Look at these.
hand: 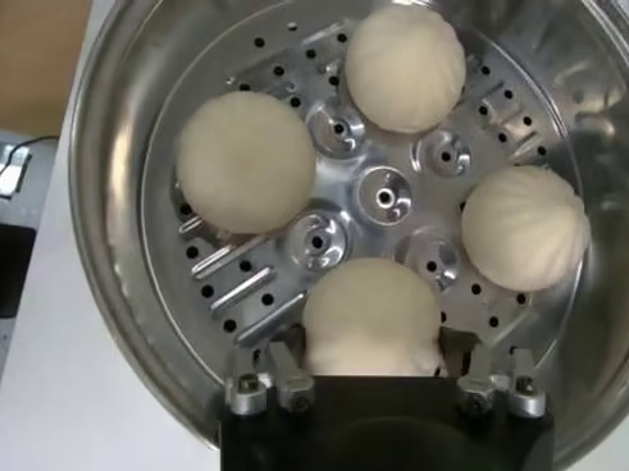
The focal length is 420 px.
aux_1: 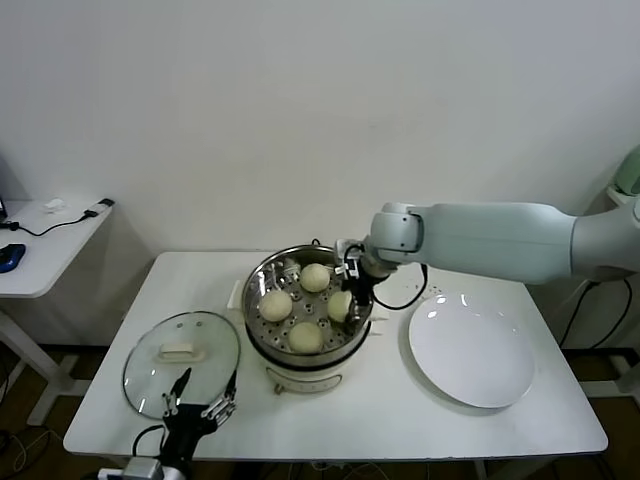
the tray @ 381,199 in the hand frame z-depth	10.5 inches
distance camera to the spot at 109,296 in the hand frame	9.3 inches
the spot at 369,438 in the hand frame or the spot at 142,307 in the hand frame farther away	the spot at 142,307 in the hand frame
